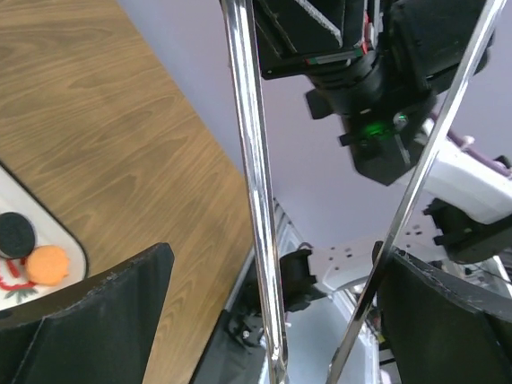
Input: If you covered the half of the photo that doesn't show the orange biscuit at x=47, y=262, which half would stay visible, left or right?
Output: left
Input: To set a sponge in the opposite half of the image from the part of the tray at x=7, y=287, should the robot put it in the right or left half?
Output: right
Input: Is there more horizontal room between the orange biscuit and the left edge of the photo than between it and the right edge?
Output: no
